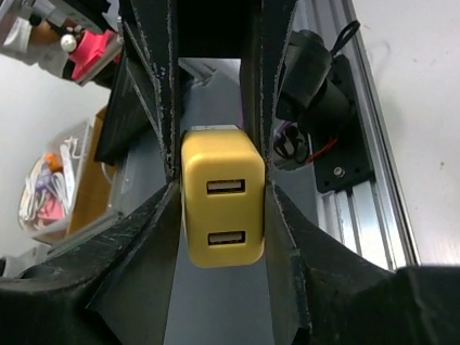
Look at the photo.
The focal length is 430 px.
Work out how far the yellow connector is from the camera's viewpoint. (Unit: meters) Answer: about 0.135 metres
